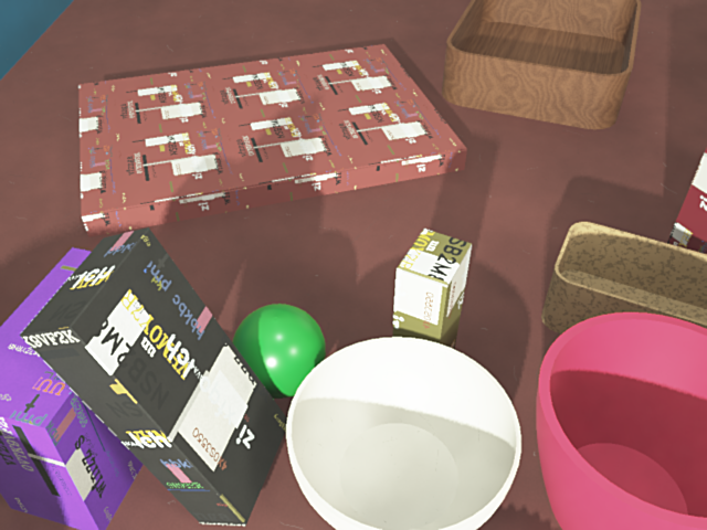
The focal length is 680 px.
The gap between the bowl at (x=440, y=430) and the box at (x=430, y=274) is 0.4cm.
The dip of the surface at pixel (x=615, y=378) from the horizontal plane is 76 degrees.
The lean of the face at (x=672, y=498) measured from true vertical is 90 degrees.
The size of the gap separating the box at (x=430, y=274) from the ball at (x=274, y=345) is 3.0cm.
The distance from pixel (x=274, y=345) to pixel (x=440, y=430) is 8.1cm.
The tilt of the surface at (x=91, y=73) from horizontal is 0 degrees.
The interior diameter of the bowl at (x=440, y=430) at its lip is 8.5cm.
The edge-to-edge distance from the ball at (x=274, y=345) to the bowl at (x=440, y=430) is 1.1cm.
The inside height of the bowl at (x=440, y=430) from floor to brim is 3.5cm.
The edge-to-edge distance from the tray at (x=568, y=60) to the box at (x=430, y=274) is 23.8cm.
